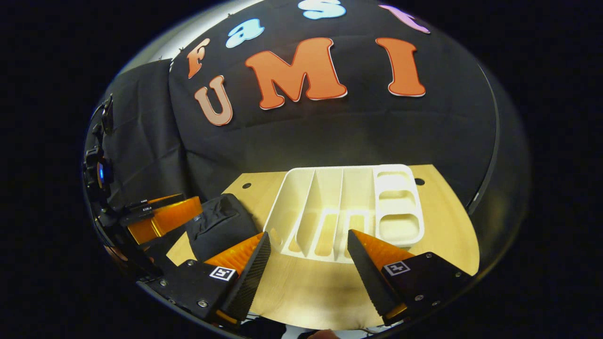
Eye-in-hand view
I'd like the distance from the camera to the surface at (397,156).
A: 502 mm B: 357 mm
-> A
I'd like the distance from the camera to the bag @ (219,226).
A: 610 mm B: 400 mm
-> B
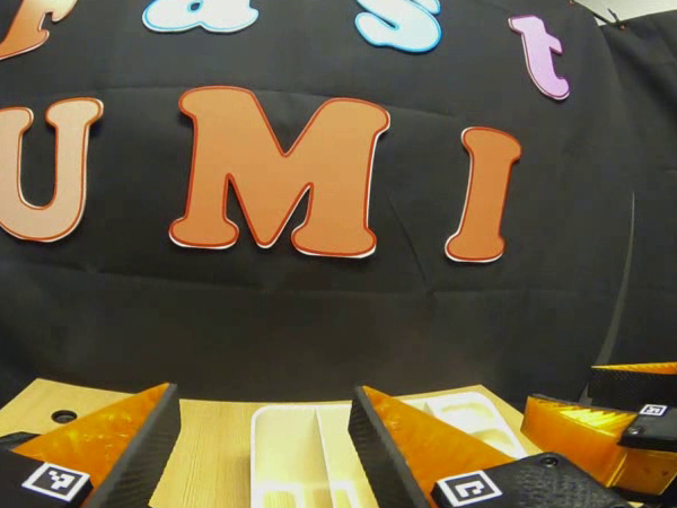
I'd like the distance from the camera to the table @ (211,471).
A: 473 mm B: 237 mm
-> A
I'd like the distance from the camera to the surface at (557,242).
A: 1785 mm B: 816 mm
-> B
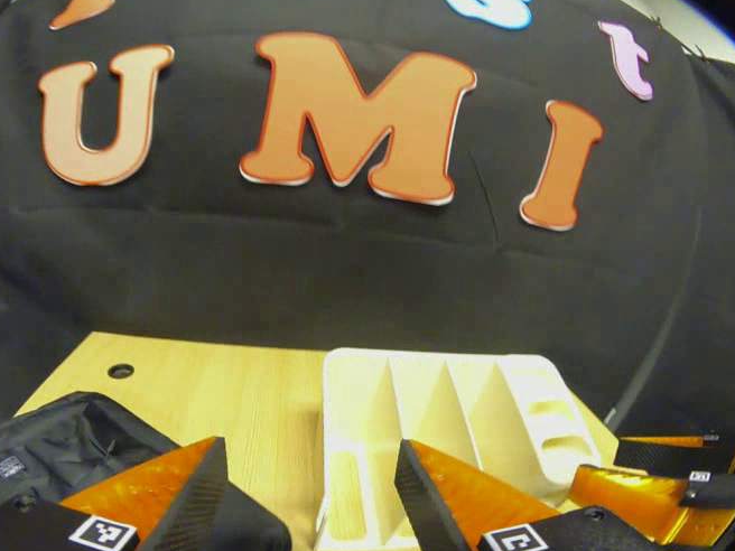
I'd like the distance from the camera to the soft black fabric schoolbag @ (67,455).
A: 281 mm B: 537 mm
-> A
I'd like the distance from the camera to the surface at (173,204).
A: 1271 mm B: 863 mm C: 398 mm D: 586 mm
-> D
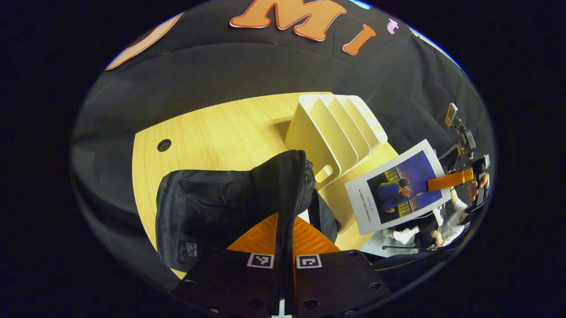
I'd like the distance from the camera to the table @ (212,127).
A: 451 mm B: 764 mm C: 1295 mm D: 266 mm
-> A
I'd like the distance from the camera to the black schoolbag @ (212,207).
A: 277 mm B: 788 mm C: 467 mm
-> A
